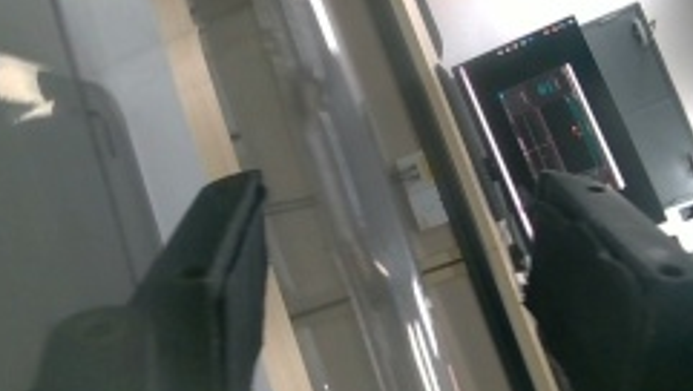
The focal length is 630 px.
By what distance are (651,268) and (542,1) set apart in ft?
13.526

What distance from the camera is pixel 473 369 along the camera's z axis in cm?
141.5

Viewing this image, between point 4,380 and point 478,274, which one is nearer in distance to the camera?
point 4,380

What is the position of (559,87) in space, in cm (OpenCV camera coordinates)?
(57.6, -29.2, 168.4)

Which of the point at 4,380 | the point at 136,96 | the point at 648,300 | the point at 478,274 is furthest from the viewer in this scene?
the point at 478,274

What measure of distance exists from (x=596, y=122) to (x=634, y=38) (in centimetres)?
244.4

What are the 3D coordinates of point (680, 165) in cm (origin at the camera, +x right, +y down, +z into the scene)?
(197.1, -17.9, 368.0)

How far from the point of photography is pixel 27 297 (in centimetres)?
22.0

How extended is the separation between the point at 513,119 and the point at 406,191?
1.606ft

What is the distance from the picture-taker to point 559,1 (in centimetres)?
381.5

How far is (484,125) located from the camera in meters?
1.747

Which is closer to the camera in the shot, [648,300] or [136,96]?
[648,300]

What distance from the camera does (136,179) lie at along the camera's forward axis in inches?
12.14

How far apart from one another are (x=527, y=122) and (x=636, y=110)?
7.828 feet

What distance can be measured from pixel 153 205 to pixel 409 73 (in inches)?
32.39

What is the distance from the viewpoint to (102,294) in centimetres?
25.8

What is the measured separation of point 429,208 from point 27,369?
1.229m

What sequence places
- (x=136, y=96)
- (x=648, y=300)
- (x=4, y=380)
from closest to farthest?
(x=648, y=300) < (x=4, y=380) < (x=136, y=96)

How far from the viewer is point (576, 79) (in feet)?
5.489

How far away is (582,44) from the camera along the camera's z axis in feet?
5.490

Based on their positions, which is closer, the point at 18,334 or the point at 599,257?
the point at 599,257

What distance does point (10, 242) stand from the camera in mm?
221

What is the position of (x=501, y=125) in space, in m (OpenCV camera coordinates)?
(0.431, -0.196, 1.732)
